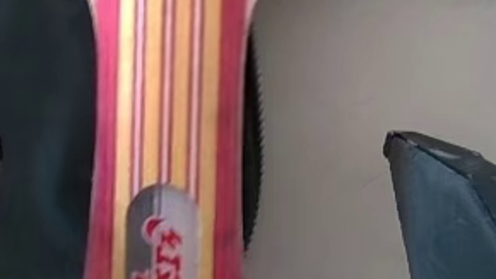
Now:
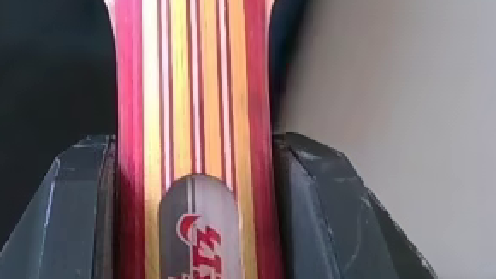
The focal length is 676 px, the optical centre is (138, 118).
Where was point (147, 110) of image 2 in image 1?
moved
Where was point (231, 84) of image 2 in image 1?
moved
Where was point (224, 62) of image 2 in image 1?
moved
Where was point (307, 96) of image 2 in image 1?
out of view
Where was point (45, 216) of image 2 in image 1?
on the gripper
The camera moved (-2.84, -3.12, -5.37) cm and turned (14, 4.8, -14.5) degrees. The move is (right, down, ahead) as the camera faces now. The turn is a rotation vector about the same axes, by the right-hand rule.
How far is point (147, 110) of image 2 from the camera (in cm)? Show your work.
Match in image 1: it moved, so can't triangulate
Depth ≈ 10.7 cm
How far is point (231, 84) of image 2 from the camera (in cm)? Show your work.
Match in image 1: it moved, so can't triangulate
Depth ≈ 10.7 cm
